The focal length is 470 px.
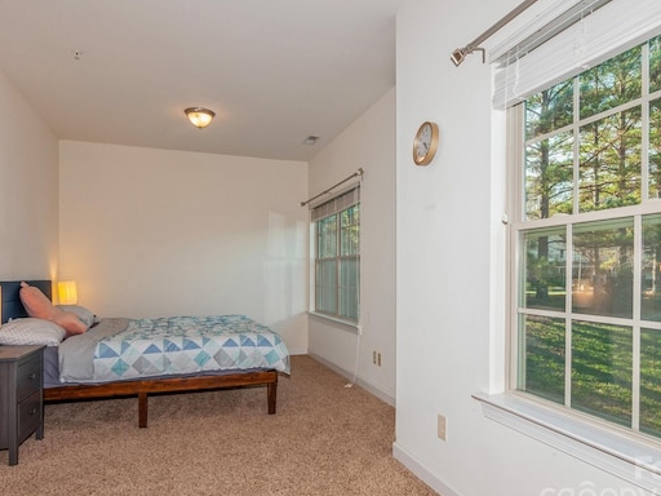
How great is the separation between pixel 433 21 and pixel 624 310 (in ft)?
5.75

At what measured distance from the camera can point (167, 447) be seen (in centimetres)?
305

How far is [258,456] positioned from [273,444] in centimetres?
20

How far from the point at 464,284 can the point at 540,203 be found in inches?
20.0

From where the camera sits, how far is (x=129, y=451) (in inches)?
118

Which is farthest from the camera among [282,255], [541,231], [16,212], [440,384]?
[282,255]

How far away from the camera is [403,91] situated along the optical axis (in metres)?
2.80

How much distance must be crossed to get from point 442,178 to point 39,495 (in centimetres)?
258

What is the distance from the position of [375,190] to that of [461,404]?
2.57 metres

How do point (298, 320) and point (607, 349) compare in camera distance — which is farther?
point (298, 320)

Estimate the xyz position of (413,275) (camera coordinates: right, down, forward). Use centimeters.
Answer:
(47, 16, 264)

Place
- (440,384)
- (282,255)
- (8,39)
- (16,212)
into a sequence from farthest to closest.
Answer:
(282,255)
(16,212)
(8,39)
(440,384)

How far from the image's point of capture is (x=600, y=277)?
1597mm

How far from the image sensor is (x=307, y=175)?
6595mm

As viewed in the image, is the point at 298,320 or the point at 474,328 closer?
the point at 474,328

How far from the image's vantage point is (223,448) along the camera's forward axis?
3010mm

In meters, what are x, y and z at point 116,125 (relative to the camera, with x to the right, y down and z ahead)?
(-2.23, -1.27, 5.08)

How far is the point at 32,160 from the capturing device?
4.65m

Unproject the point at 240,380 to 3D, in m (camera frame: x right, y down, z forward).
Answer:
(-0.70, 1.04, 3.70)

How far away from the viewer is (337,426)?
11.1 feet

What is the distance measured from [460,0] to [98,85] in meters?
3.06

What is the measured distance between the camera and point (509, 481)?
1.83 metres

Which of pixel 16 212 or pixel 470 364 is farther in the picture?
pixel 16 212
